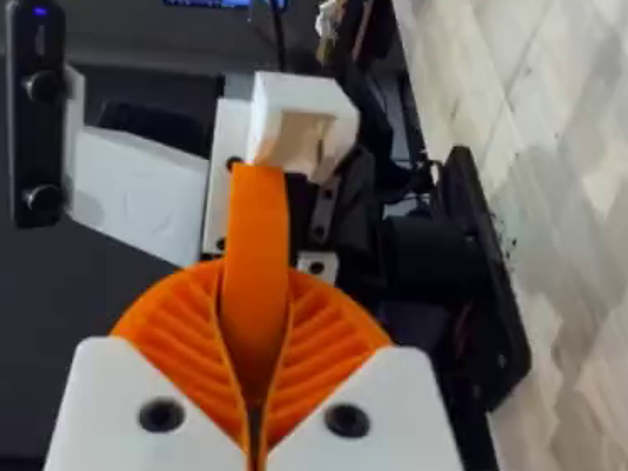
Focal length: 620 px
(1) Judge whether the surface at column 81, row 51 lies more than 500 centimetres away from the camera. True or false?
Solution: false
